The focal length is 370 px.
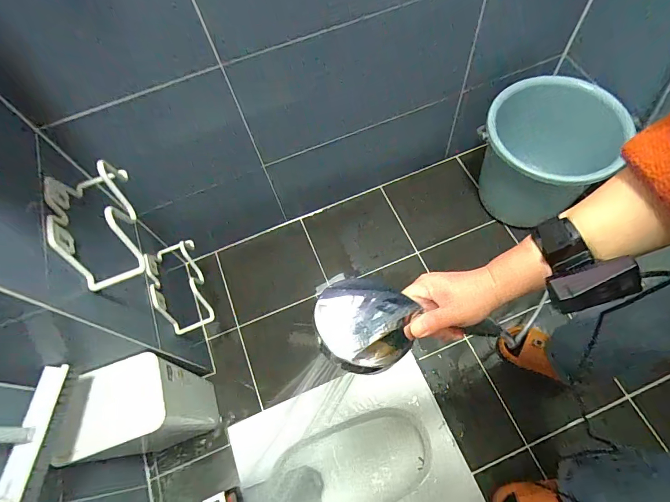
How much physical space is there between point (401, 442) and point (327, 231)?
66.7cm

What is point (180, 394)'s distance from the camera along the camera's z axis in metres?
0.941

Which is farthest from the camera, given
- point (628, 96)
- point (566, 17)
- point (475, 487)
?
point (628, 96)

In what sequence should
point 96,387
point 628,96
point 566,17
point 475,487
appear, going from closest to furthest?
point 96,387, point 475,487, point 566,17, point 628,96

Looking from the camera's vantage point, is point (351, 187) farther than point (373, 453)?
Yes

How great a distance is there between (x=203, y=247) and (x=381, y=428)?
75.9 cm

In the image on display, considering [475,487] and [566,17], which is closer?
[475,487]

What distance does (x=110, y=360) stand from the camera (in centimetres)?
76.3

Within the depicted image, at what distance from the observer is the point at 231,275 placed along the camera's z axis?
1218mm

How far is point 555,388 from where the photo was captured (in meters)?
1.054

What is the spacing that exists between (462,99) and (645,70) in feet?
1.886

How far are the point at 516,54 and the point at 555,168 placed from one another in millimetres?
337

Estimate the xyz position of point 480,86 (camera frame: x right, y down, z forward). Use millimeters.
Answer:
(419, -474, 1067)

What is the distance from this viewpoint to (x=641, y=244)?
314 millimetres

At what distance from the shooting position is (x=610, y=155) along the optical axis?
1053 millimetres

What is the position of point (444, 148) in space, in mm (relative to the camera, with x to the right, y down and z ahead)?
(371, -347, 1253)

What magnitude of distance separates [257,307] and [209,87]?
72.1 cm

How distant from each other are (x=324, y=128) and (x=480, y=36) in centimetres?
44.8

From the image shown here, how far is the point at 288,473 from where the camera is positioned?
973 millimetres

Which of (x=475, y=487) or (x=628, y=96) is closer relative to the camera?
(x=475, y=487)

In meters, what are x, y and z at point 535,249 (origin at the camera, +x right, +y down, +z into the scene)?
(0.192, -0.001, 0.350)

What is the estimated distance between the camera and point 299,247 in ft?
4.265

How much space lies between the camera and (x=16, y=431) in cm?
58.7
